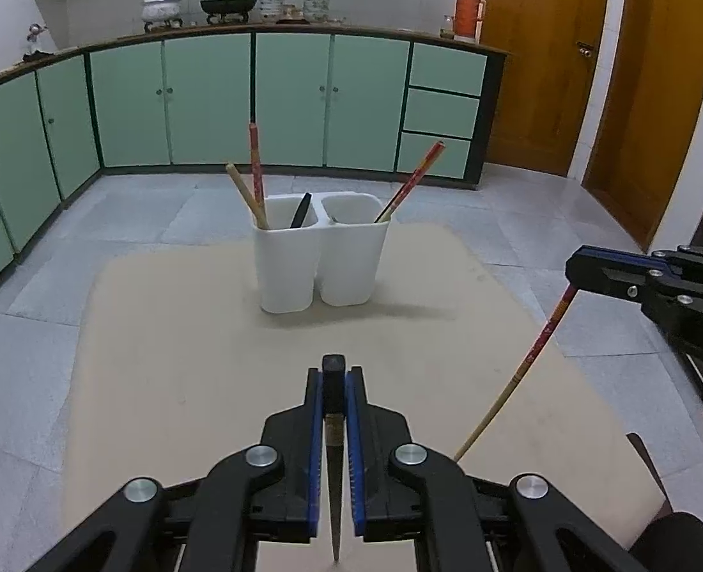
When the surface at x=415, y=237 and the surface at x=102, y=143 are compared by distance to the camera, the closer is the surface at x=415, y=237.
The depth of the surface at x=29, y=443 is 0.70 m.
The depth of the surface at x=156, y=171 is 1.94 m.
